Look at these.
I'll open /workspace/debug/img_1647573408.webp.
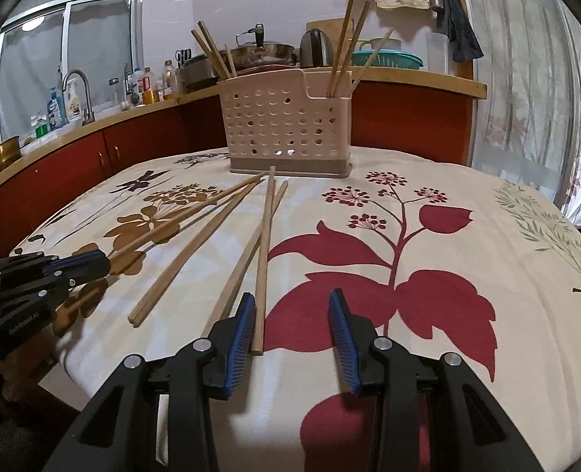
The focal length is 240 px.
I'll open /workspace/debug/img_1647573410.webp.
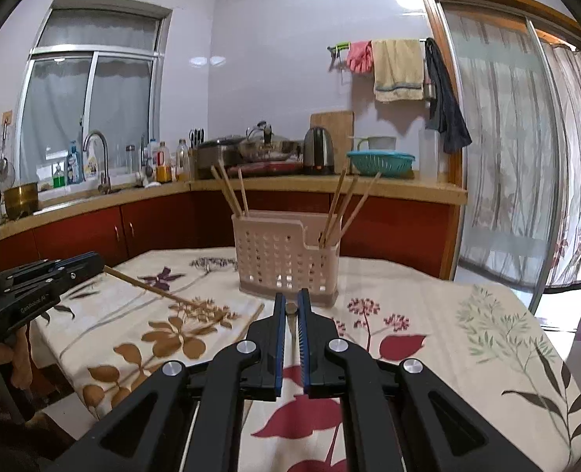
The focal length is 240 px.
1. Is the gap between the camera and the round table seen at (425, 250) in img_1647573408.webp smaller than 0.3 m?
Yes
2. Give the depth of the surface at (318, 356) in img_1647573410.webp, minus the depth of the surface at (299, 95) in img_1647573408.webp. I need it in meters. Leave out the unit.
-0.186
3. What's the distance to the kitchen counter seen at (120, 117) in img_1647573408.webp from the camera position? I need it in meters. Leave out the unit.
0.673
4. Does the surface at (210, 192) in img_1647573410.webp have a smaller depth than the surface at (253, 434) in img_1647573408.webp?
No
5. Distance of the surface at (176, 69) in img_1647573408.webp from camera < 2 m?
Yes
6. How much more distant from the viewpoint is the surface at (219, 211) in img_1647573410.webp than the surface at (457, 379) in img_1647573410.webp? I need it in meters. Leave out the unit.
0.829
